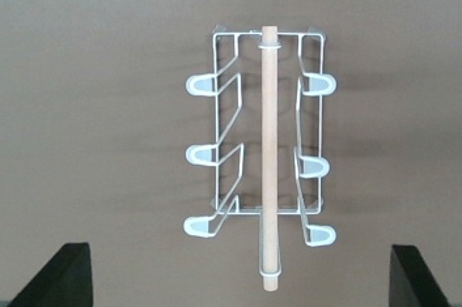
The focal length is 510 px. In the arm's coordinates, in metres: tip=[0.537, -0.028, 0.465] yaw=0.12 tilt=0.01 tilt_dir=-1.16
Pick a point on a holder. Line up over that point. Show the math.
Holder: at (323, 84)
Going straight down, the gripper lands at: (260, 120)
Offset right in the image ≈ 0.063 m
Offset up in the image ≈ 0.026 m
Image right, in the arm's axes = (cos(yaw), sin(yaw)) = (cos(0.12), sin(0.12)) = (0.993, 0.120)
Image up, in the arm's axes = (-sin(yaw), cos(yaw)) = (-0.120, 0.993)
Move = offset right * image right + offset up * image up = 0.063 * (0.993, 0.120) + 0.026 * (-0.120, 0.993) = (0.059, 0.033) m
Target = tip + move = (0.537, -0.028) + (0.059, 0.033) = (0.596, 0.005) m
Distance to move = sqrt(0.059^2 + 0.033^2) = 0.068 m
Lined up to begin with (within 0.02 m)? 0.068 >= 0.02, so no
